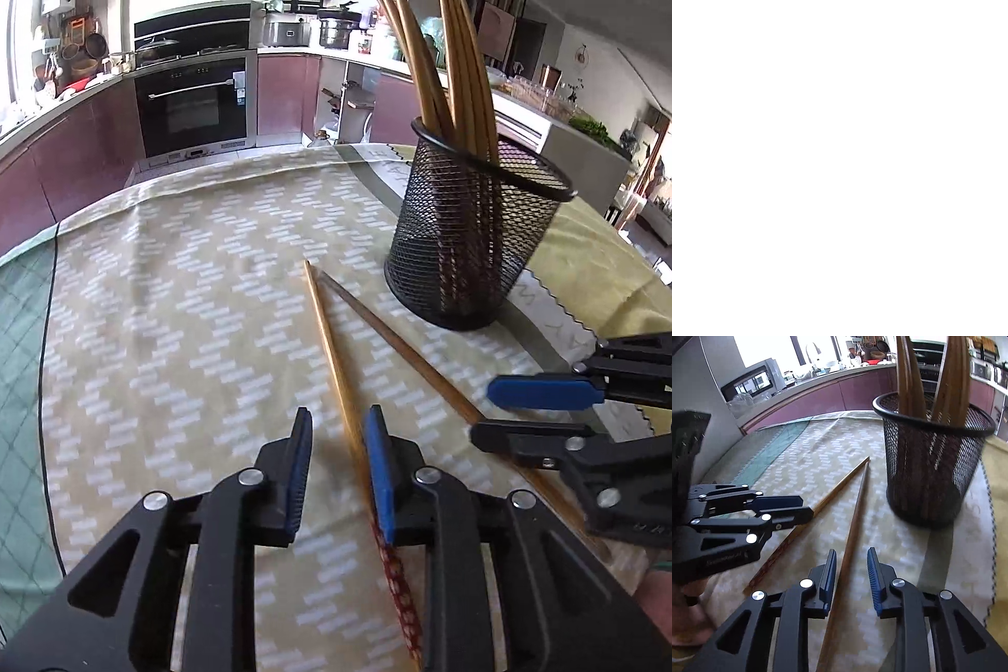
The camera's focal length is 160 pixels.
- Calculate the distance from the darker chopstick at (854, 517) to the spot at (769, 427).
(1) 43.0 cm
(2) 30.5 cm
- (1) 43.0 cm
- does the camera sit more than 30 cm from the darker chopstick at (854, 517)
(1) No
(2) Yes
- (1) No
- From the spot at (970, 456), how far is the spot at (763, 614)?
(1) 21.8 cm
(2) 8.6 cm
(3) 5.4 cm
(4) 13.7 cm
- (4) 13.7 cm
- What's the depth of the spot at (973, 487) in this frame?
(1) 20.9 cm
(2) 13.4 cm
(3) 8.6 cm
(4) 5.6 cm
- (2) 13.4 cm
